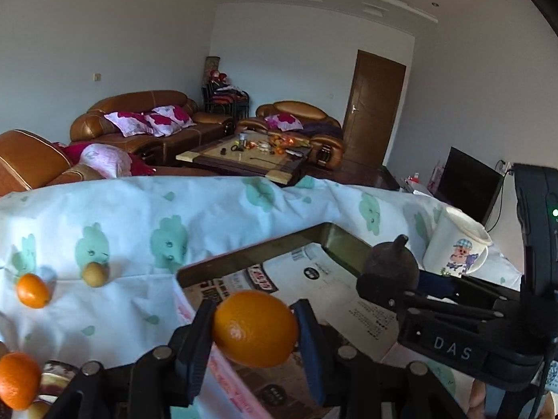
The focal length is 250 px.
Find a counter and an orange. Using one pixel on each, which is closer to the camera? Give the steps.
Counter: at (121, 210), depth ~ 24.6 cm
Orange: at (256, 327), depth ~ 9.7 cm
Compare the depths: 9.7 < 24.6
Closer to the camera: orange
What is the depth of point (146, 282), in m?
0.223
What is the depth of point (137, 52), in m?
2.091
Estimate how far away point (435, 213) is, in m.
0.397
